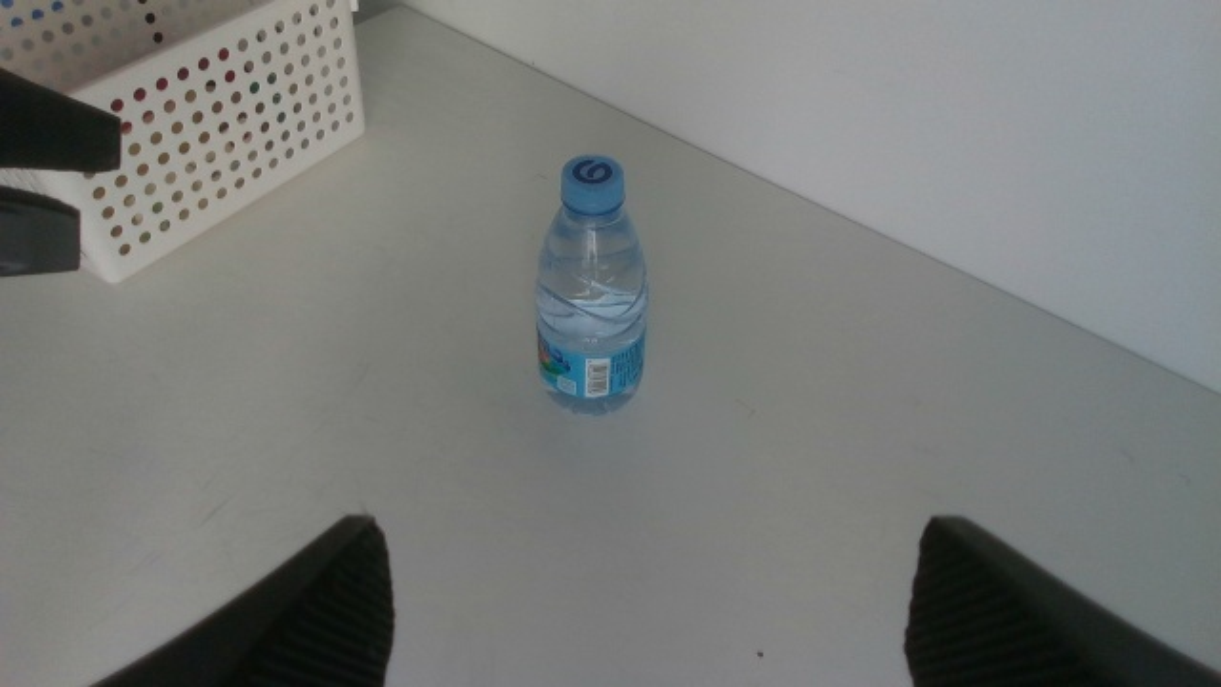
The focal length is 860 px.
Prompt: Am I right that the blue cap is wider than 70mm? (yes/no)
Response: no

